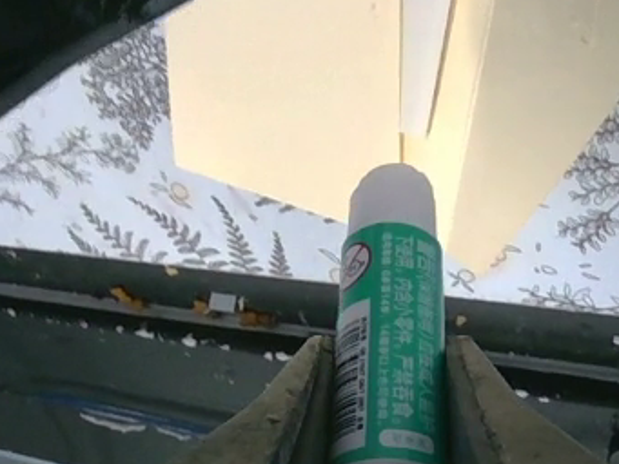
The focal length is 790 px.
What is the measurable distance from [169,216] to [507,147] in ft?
0.49

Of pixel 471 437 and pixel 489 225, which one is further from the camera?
pixel 489 225

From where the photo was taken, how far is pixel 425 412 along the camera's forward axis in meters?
0.12

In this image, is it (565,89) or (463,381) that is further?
(565,89)

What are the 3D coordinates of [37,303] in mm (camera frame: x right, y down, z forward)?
(-141, 38, 426)

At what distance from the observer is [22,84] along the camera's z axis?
5.52 inches

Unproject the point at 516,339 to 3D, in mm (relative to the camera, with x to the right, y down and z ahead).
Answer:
(80, 42, 297)

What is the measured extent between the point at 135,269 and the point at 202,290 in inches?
1.38

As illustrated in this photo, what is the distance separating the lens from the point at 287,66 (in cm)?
26.5

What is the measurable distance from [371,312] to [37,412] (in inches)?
15.25

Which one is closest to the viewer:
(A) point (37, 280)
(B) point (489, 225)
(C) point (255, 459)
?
(C) point (255, 459)

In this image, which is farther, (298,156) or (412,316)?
(298,156)

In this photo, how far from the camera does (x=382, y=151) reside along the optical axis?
0.27 m

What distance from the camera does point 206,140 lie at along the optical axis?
0.30 meters

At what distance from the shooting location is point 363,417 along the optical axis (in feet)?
0.39

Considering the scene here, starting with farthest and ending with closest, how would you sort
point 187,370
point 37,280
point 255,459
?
point 37,280, point 187,370, point 255,459

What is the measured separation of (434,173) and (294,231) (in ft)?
0.22

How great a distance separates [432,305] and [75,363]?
335mm

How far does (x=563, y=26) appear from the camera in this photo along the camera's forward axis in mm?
216

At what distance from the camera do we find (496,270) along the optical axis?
272mm

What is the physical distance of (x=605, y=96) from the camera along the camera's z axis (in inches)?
8.71

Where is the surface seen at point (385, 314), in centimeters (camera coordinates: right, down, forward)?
(1.3, 1.4, 13.1)
